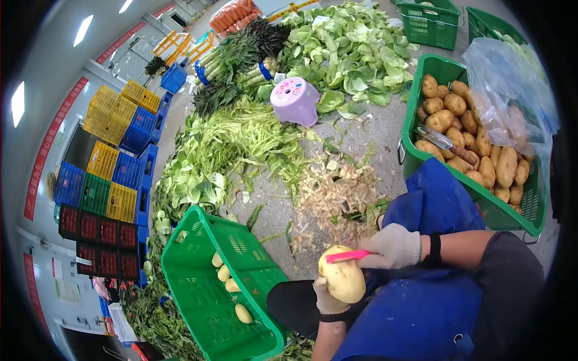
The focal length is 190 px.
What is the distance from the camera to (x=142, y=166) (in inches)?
77.57

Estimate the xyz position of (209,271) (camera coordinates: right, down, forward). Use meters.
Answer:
(-0.453, 0.587, 0.972)

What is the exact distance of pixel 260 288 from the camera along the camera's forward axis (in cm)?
57.1

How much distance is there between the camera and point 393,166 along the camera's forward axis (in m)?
0.730

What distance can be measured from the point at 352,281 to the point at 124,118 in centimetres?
297.1

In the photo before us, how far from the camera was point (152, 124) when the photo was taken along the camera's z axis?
2274 mm

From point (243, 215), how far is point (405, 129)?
914 millimetres

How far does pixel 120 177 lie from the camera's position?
1655 millimetres

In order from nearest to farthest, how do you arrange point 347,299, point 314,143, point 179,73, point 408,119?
point 347,299 → point 408,119 → point 314,143 → point 179,73

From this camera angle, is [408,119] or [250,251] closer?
[408,119]

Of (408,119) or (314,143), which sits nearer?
(408,119)

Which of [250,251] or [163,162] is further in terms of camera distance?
[163,162]

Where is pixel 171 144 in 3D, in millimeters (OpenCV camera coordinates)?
(-1350, -396, 1919)

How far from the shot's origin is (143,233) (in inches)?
60.86

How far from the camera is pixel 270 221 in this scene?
0.953m

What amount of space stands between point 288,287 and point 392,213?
1.130ft

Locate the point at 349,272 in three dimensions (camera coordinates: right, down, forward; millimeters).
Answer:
(113, 161, 269)

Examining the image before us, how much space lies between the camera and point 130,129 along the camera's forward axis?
1921mm

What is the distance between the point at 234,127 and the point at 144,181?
1.695 meters

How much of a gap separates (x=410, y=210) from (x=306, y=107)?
0.748m

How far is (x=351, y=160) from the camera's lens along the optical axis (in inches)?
32.92

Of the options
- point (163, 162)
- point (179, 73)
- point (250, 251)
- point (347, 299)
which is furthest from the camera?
point (179, 73)

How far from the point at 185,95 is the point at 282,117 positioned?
2105 mm
